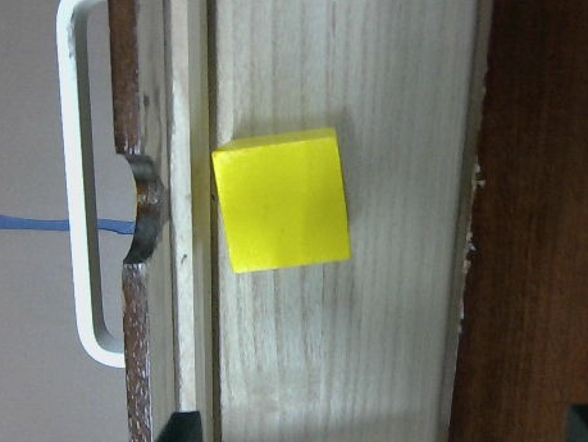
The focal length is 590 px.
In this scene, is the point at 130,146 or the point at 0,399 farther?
the point at 0,399

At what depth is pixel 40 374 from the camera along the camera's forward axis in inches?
17.46

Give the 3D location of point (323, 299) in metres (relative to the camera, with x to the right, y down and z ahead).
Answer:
(0.015, 0.039, 0.295)

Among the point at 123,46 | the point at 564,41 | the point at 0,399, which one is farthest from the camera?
the point at 0,399

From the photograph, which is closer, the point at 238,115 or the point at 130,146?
the point at 130,146

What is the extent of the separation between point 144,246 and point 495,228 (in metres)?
0.129

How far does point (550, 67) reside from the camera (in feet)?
0.597

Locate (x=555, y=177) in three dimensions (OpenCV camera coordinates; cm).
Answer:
(8.6, -1.4, 19.0)

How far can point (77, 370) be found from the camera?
0.443m

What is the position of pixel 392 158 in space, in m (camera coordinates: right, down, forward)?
(0.046, -0.030, 0.277)

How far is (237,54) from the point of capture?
0.879 ft

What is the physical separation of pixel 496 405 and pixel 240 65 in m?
0.177

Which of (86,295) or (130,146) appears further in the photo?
(86,295)

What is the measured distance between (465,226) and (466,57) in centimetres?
10.3

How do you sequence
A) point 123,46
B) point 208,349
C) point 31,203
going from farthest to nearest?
point 31,203, point 208,349, point 123,46

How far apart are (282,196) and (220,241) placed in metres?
0.065

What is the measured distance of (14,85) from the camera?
0.396 metres

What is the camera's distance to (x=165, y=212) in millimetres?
241

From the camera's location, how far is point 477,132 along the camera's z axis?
0.622 ft

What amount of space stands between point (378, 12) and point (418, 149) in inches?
2.54

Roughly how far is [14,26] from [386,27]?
0.835ft

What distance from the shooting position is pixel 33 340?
43.7 centimetres

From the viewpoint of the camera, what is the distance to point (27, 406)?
0.449 meters
